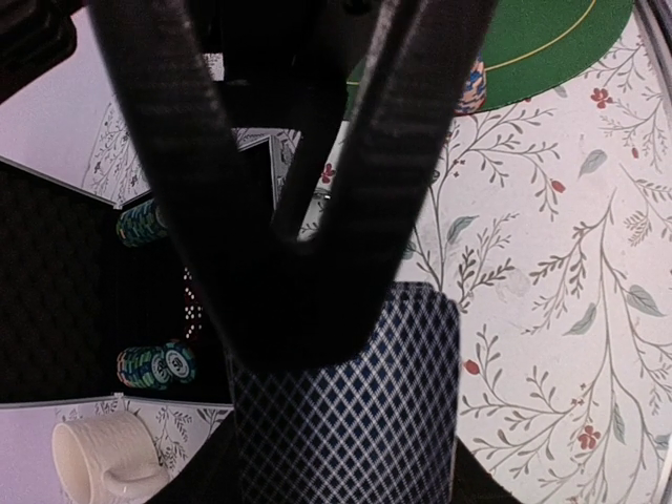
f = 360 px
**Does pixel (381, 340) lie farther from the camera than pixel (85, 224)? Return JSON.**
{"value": false}

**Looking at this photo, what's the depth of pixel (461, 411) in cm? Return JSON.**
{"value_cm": 20.4}

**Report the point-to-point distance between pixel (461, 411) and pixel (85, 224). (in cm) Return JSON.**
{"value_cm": 36.6}

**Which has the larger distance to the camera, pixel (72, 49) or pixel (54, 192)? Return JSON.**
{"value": "pixel (54, 192)"}

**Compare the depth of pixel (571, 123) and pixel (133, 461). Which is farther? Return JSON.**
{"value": "pixel (133, 461)"}

